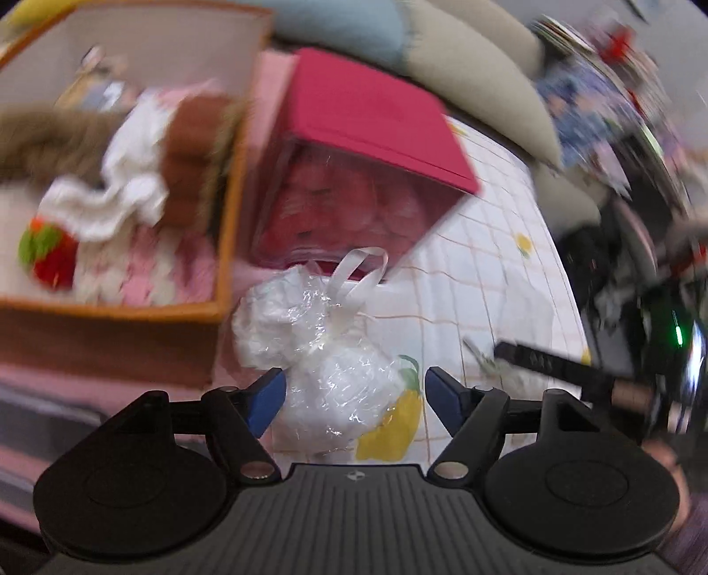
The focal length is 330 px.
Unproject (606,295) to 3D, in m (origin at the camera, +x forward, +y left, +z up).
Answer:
(1.241, -1.195, 0.004)

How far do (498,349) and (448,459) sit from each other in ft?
0.682

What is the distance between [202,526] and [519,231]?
48.3 centimetres

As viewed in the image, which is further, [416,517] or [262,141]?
[262,141]

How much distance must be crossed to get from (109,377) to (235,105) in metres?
0.168

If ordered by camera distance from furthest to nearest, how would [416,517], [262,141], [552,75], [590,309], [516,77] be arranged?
[590,309], [552,75], [516,77], [262,141], [416,517]

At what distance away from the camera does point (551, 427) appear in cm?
6.9

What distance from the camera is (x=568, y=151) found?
2.227ft

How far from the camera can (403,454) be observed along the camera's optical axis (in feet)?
0.696

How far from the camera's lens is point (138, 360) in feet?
0.391

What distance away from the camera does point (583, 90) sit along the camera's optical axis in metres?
0.613

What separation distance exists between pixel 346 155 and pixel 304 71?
0.229ft

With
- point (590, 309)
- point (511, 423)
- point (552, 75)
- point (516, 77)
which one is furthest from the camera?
point (590, 309)

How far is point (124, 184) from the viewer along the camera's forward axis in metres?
0.117

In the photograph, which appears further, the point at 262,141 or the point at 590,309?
the point at 590,309

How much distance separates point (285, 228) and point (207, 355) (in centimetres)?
10.7

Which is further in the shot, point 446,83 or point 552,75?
point 552,75

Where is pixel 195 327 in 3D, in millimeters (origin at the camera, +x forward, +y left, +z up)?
(91, 48, -9)

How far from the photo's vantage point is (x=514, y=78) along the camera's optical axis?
552 mm

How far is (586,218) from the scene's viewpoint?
0.818 meters

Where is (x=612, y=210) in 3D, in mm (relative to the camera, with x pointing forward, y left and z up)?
(1103, -1145, 382)

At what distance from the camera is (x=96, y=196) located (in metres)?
0.108

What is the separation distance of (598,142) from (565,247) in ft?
1.061
